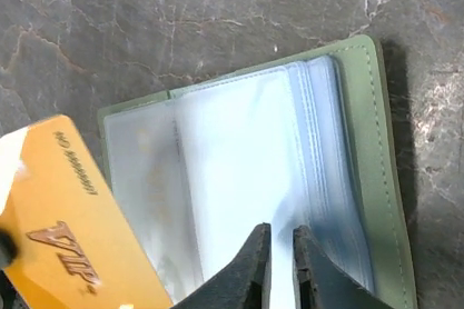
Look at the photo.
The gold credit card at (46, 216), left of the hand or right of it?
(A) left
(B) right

A

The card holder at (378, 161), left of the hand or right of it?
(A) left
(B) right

B

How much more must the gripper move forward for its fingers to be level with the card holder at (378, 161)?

0.7 cm

